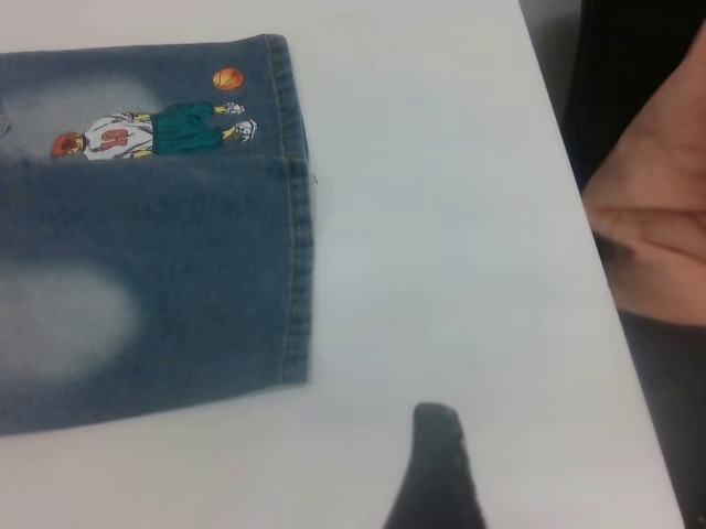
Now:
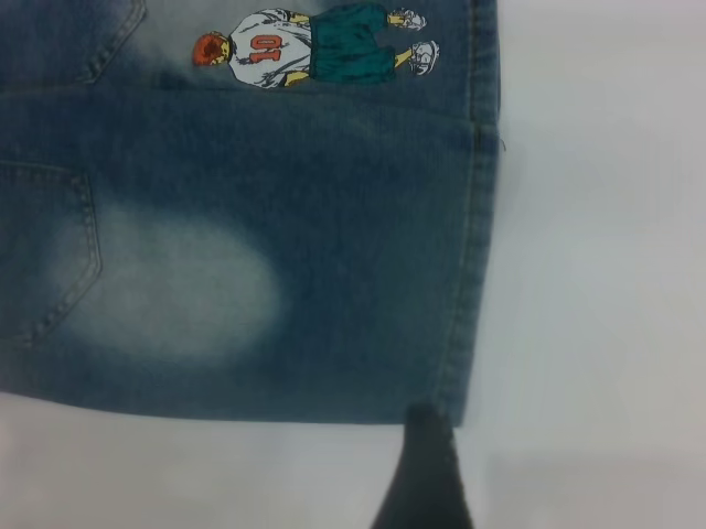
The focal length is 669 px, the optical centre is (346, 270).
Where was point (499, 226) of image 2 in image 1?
[319, 232]
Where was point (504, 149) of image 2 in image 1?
[316, 181]
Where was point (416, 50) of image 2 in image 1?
[238, 126]
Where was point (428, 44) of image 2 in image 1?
[247, 121]
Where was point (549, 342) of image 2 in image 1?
[372, 306]
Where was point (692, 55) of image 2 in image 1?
[442, 105]
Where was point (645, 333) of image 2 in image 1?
[445, 287]
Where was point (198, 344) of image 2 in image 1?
[61, 364]
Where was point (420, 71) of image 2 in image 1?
[243, 139]
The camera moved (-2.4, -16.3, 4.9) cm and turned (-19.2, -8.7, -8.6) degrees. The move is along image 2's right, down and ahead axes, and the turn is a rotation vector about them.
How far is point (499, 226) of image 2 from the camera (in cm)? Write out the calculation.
Match in image 1: (319, 232)
Lens distortion: small
With the camera's turn undone = (319, 232) rotated by (19.2, 8.7, 8.6) degrees = (448, -3)
Disparity in y = -3 - 226 = -229 px
Pixels from centre = -3 - 270 = -273 px
Depth = (focal length * move down - pixels from centre * move ahead) / disparity = (669 * (-16.3) - (-273) * 4.9) / (-229) = (-10904.7 - (-1337.7)) / (-229) = -9567 / (-229) = 41.8 cm
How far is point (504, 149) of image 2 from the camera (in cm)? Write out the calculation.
Match in image 1: (316, 181)
Lens distortion: small
With the camera's turn undone = (316, 181) rotated by (19.2, 8.7, 8.6) degrees = (455, -65)
Disparity in y = -65 - 149 = -214 px
Pixels from centre = -65 - 270 = -335 px
Depth = (focal length * move down - pixels from centre * move ahead) / disparity = (669 * (-16.3) - (-335) * 4.9) / (-214) = (-10904.7 - (-1641.5)) / (-214) = -9263.2 / (-214) = 43.3 cm
